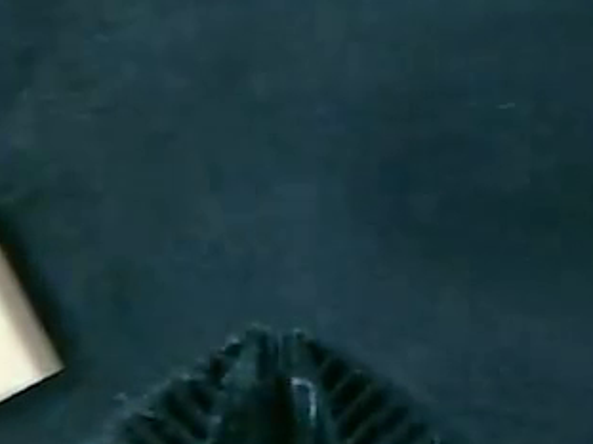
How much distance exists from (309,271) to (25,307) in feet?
0.171

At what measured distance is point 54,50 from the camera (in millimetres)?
158

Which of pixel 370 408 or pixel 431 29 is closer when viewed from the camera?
pixel 370 408

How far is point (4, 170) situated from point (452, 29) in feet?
0.274

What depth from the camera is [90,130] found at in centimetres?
15.8

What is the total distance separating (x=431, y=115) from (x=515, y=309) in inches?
1.46

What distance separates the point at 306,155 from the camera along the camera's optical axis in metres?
0.152

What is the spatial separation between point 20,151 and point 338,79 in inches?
2.31

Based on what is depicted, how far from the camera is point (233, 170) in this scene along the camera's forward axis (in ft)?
0.506

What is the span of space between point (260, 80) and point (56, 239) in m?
0.047

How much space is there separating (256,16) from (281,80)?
1.2 cm

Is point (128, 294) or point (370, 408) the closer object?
point (370, 408)

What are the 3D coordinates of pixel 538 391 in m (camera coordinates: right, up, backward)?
(0.043, -0.030, -0.148)

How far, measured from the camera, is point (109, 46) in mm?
157

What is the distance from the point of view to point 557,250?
0.147m

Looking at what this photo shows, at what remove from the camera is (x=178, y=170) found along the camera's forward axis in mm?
156

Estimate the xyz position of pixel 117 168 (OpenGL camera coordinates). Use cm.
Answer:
(-3.2, 0.9, -15.7)

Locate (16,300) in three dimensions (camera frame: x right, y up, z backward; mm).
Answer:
(-50, -14, -160)

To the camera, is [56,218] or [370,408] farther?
[56,218]

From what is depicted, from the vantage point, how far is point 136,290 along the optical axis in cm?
15.7

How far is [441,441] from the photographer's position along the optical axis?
0.336 feet
